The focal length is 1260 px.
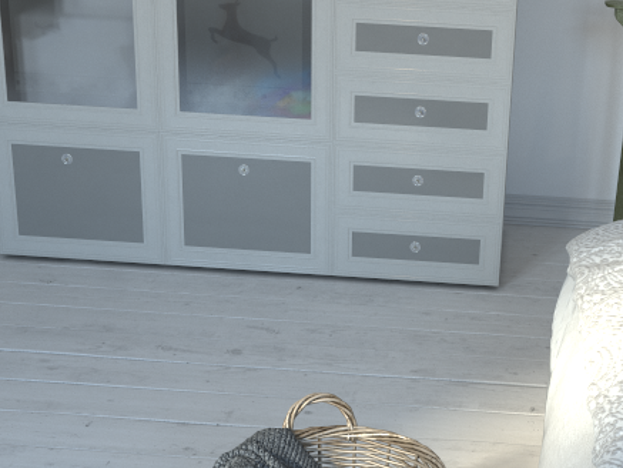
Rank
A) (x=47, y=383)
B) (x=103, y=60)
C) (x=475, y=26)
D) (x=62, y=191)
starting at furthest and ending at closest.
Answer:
(x=103, y=60), (x=62, y=191), (x=475, y=26), (x=47, y=383)

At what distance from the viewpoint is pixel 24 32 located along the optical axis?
6216 millimetres

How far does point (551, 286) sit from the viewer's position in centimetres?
359

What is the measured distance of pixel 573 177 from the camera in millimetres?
4172

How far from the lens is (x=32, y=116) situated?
3629 millimetres

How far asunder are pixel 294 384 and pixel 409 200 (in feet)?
2.67

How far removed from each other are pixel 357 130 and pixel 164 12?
590 mm

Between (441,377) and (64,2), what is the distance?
3.77 metres

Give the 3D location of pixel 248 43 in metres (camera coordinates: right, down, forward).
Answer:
(-0.29, -0.89, 6.16)

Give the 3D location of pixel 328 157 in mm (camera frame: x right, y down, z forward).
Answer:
(50, -207, 3519)

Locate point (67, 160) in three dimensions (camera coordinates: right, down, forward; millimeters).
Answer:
(-670, -198, 3651)

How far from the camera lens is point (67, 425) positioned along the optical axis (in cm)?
270

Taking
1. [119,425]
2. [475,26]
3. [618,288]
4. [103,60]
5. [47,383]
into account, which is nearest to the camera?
[618,288]

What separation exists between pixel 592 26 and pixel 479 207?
90 centimetres

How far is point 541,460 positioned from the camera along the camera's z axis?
63.8 inches

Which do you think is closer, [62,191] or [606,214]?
[62,191]

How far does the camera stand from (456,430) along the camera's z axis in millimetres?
2677

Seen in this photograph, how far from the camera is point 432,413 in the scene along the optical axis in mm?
2758

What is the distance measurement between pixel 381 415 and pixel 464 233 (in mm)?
912

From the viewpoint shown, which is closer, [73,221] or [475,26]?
[475,26]

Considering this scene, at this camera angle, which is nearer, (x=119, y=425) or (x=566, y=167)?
(x=119, y=425)

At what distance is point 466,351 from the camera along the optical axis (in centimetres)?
310

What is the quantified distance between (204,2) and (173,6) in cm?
261
